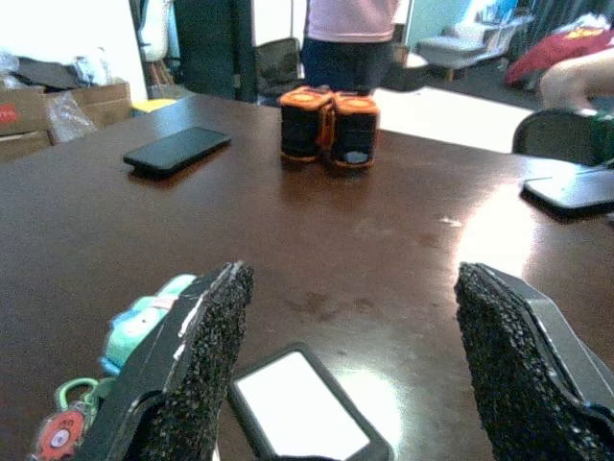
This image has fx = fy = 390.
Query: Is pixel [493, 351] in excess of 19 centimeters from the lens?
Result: No
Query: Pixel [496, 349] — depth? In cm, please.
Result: 8.5 centimeters
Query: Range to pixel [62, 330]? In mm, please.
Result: 293 millimeters
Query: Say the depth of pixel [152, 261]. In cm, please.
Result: 37.0 centimeters
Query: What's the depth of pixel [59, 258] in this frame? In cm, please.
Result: 36.7 centimeters
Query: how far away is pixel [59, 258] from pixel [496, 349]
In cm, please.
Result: 39.6 centimeters
